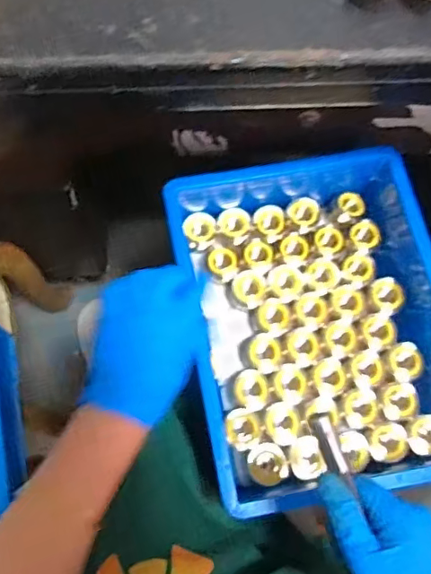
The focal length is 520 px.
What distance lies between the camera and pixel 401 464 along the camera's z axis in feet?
1.794

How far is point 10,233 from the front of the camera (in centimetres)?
80.6

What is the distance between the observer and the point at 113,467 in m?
0.373

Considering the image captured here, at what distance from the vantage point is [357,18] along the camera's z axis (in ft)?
1.283

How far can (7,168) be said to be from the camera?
758 millimetres

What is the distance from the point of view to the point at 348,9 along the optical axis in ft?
1.289

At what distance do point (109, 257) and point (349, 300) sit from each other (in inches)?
19.05

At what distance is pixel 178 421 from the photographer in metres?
0.539

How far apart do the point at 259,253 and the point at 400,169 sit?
174mm

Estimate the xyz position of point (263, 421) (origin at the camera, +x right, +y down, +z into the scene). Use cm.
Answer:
(4.8, 13.9, 54.1)

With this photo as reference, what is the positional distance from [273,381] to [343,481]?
8.28 inches

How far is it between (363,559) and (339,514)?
0.028 m

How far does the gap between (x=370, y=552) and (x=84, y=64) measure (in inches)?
14.96

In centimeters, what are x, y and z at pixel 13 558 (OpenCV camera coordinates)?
(-12.7, 17.1, 31.8)

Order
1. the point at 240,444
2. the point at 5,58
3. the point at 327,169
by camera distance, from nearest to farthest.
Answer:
the point at 5,58 → the point at 240,444 → the point at 327,169

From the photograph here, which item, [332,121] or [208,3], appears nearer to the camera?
[208,3]

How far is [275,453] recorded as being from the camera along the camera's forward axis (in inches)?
21.04

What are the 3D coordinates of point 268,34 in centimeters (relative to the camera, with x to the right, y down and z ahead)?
(3.7, -18.5, 38.3)

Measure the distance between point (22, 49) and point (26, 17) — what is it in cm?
2.9

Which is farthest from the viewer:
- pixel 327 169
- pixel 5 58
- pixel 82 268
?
pixel 82 268

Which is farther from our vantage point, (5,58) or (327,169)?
(327,169)

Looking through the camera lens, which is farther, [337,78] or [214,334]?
[214,334]

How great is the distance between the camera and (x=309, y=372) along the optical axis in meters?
0.569
